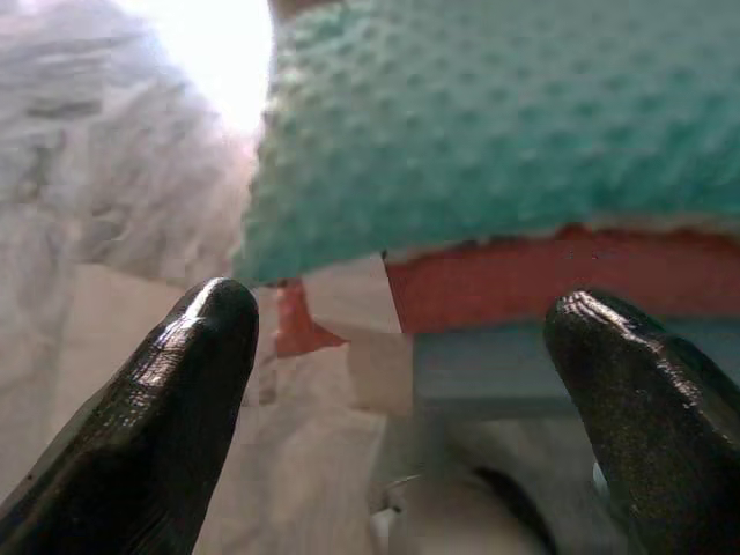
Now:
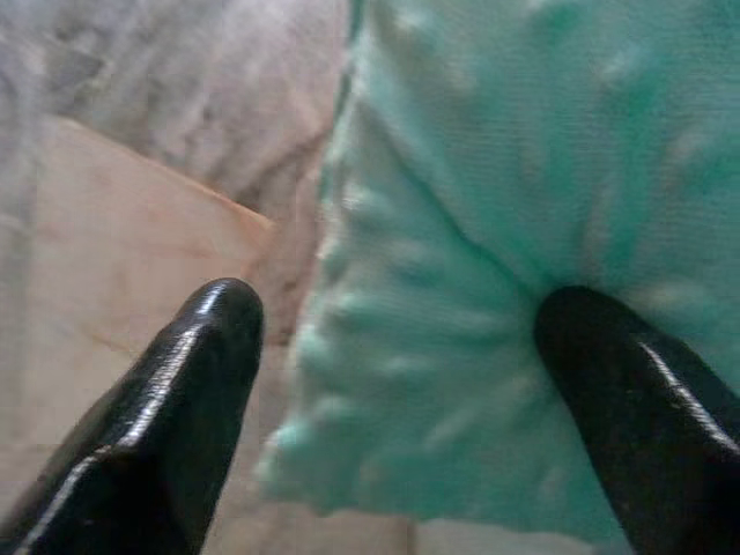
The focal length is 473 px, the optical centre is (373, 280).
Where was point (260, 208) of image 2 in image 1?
hidden
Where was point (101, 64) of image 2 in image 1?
[122, 227]
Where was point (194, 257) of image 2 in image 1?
hidden
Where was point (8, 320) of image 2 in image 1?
[33, 411]
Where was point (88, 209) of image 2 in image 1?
[106, 322]
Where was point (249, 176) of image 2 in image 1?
hidden
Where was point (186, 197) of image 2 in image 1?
hidden
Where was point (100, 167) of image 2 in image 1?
[117, 292]
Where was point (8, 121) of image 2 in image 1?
[50, 271]
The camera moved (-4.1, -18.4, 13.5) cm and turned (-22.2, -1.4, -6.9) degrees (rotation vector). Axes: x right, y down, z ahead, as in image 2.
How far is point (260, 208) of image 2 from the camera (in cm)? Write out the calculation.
Match in image 1: hidden, so can't triangulate
Depth ≈ 57.8 cm
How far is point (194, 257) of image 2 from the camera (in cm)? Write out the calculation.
Match in image 1: hidden, so can't triangulate
Depth ≈ 56.2 cm
